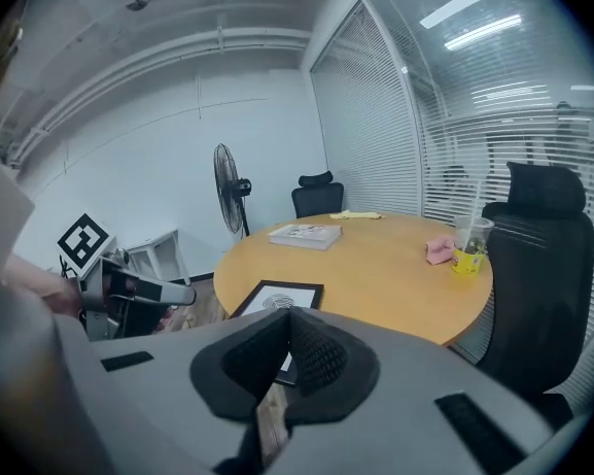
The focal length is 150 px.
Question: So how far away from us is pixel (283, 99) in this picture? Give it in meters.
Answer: 1.487 m

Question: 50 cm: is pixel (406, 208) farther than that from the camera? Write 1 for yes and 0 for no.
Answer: 1

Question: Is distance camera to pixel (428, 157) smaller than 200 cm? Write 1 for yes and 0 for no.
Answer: 1

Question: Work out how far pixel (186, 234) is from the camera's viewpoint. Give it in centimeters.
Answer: 163.4 cm

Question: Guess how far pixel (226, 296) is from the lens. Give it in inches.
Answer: 13.3 in

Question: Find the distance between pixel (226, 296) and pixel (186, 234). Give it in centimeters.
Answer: 174.7 cm

